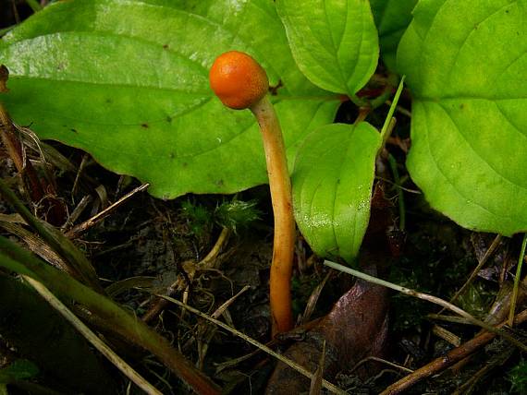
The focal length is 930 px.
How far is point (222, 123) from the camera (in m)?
0.187
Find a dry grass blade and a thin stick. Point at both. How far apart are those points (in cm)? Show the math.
Dry grass blade: at (103, 213), depth ≈ 18.1 cm
Thin stick: at (401, 290), depth ≈ 16.3 cm
Offset across the image ≈ 5.7 cm
Depth offset = 18.1 − 16.3 = 1.8 cm
Total distance = √(offset across the image² + depth offset²) = √(5.7² + 1.8²) = 6.0 cm
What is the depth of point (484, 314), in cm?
17.9
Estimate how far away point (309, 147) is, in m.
0.176
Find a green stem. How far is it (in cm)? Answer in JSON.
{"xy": [399, 192], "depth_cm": 18.8}
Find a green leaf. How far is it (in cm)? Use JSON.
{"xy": [335, 187], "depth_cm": 16.9}
